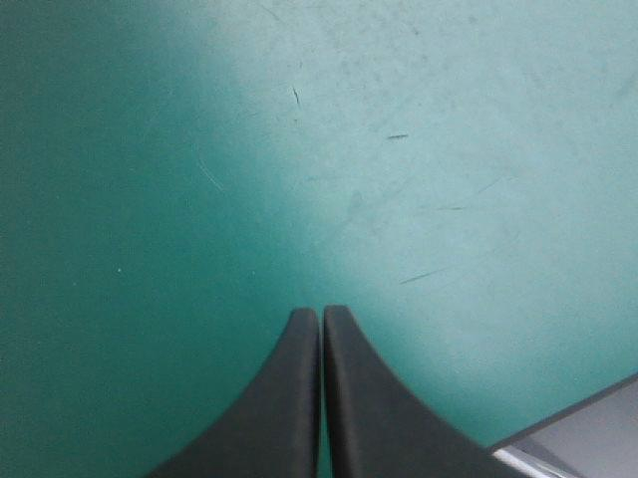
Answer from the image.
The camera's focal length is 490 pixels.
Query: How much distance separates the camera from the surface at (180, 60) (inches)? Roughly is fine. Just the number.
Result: 9
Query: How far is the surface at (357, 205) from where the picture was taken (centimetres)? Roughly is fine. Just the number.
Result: 21
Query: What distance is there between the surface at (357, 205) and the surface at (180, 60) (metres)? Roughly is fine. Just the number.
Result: 0.11
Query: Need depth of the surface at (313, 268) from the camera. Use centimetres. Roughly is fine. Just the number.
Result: 21
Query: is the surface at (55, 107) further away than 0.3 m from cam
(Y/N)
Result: N
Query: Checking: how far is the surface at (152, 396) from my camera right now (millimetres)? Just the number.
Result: 205
